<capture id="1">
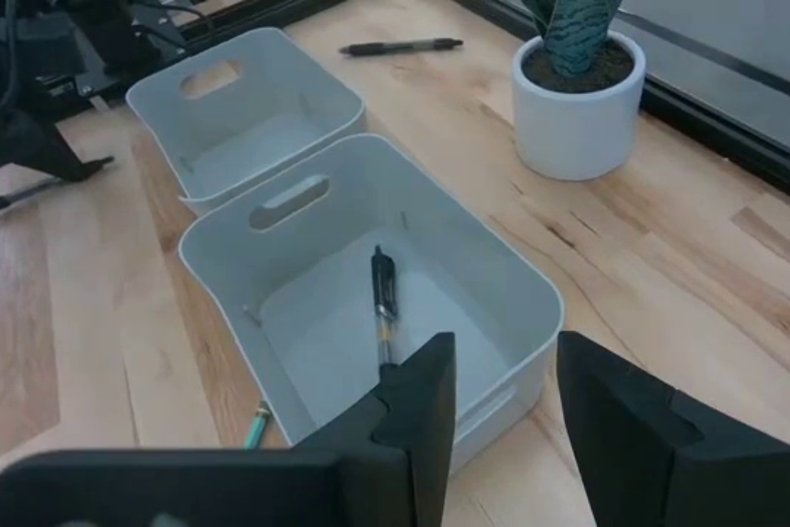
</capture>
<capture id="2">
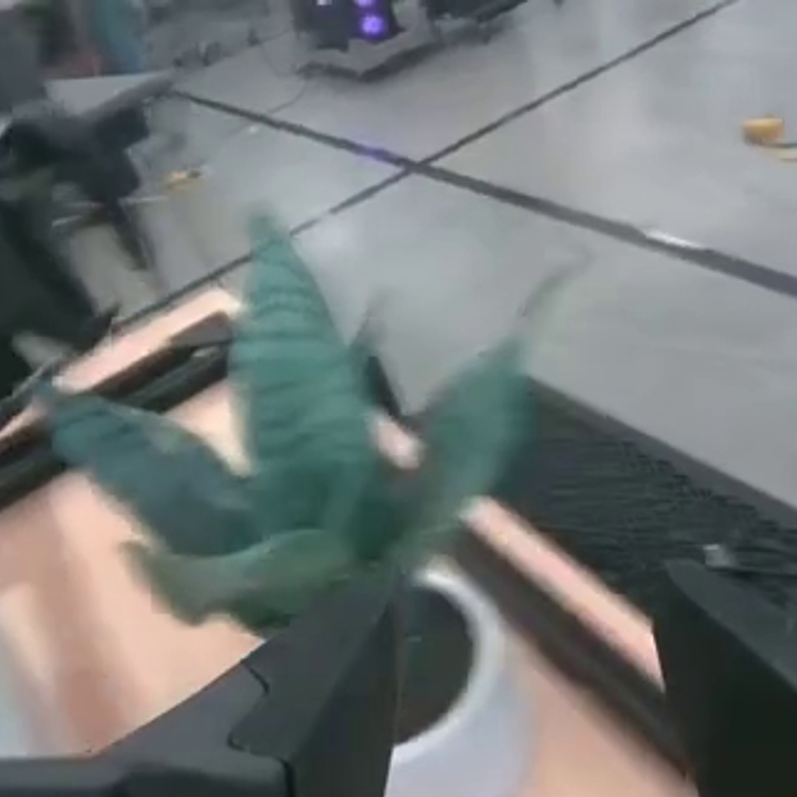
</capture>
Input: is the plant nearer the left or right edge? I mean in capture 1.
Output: right
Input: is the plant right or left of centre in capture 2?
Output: left
